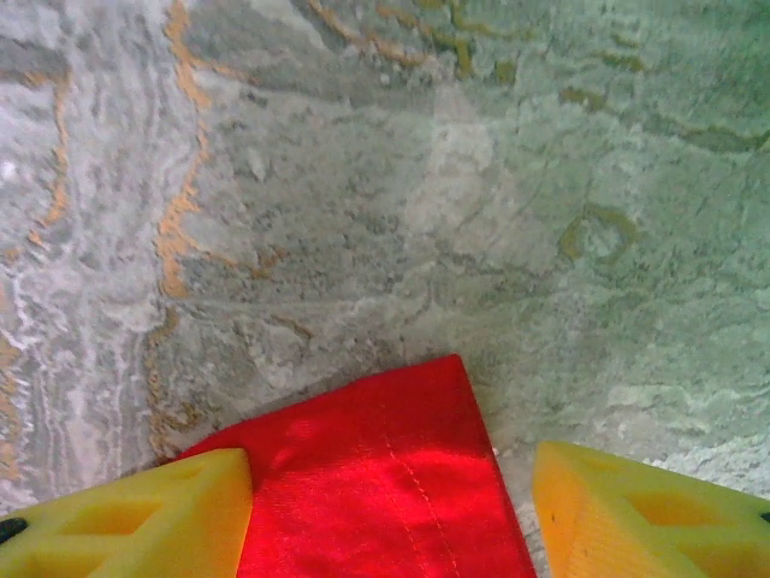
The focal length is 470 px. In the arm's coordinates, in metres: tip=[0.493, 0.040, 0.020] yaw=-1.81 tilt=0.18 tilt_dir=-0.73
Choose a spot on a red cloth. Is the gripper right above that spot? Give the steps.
Red cloth: at (378, 481)
Spot straight below the gripper: (391, 462)
Error right in the image ≈ -0.002 m
Error up in the image ≈ -0.005 m
Image right, in the arm's axes = (cos(yaw), sin(yaw)) = (cos(-1.81), sin(-1.81)) = (-0.237, -0.972)
Image up, in the arm's axes = (-sin(yaw), cos(yaw)) = (0.972, -0.237)
Move = error right * image right + error up * image up = -0.002 * (-0.237, -0.972) + (-0.005) * (0.972, -0.237) = (-0.004, 0.003) m
New position = tip + move = (0.493, 0.040) + (-0.004, 0.003) = (0.489, 0.043) m
Distance to move = sqrt((-0.004)^2 + 0.003^2) = 0.005 m
Lined up (within 0.02 m)? 0.005 < 0.02, so yes
